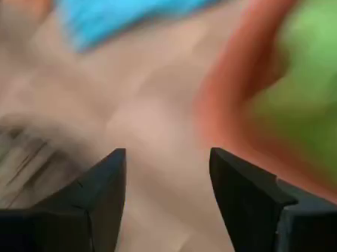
which way to nudge the arm for the orange bin at (226, 94), left or right
right
After going 10 centimeters forward, am I still short of the orange bin at (226, 94)?
yes
